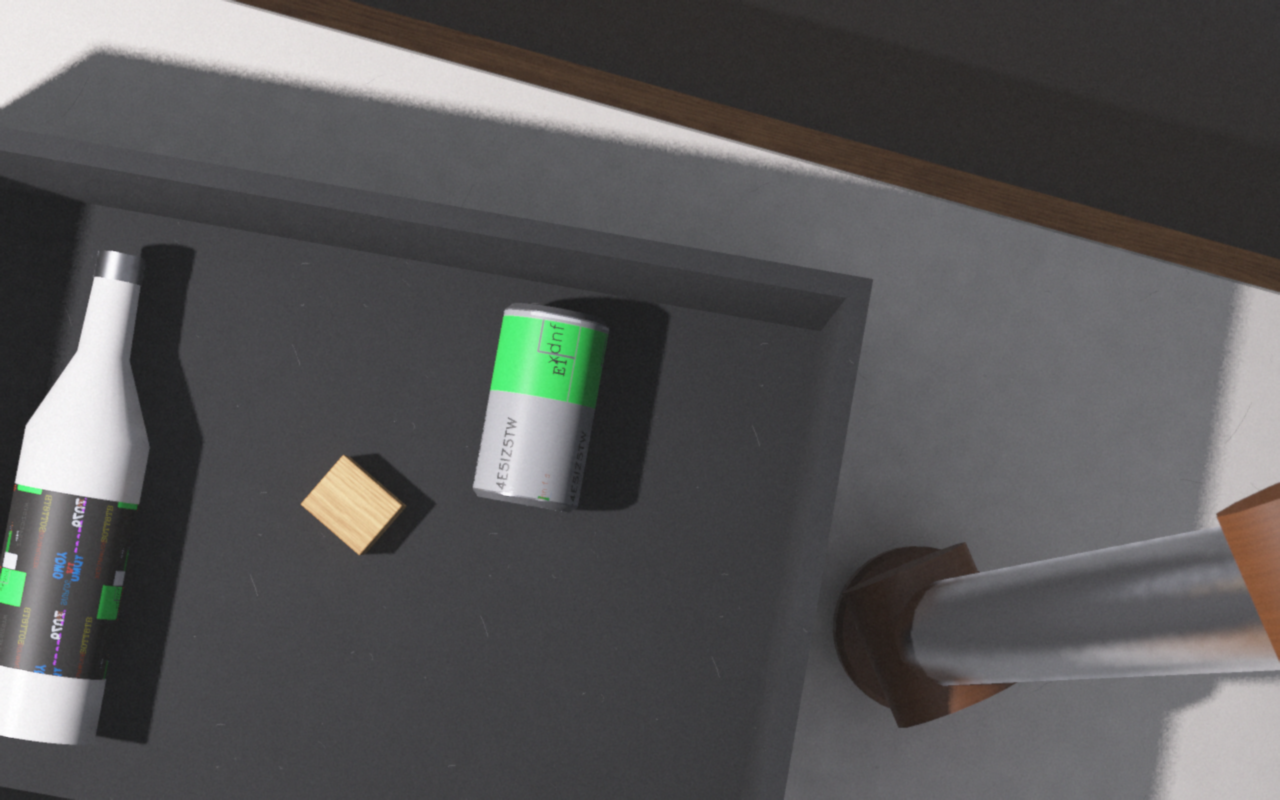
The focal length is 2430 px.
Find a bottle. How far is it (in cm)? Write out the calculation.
Position in the image: (74, 524)
Endpoints: (30, 739), (122, 253)
Size in pixels = √((122 - 30)² + (739 - 253)²) = 495 px
Real size ≈ 30.1 cm
Depth = focal length · real size / size in pixels = 2430 · 30.1 / 495 = 147.8 cm
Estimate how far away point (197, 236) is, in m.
1.554
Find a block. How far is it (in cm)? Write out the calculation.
Position in the image: (353, 505)
Endpoints: (323, 478), (384, 531)
Size in pixels = √((384 - 323)² + (531 - 478)²) = 81 px
Real size ≈ 5.1 cm
Depth = focal length · real size / size in pixels = 2430 · 5.1 / 81 = 153.0 cm
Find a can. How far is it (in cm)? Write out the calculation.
Position in the image: (541, 407)
Endpoints: (523, 504), (558, 308)
Size in pixels = √((558 - 523)² + (504 - 308)²) = 199 px
Real size ≈ 12.1 cm
Depth = focal length · real size / size in pixels = 2430 · 12.1 / 199 = 147.8 cm
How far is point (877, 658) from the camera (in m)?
1.421
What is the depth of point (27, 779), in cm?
153.5
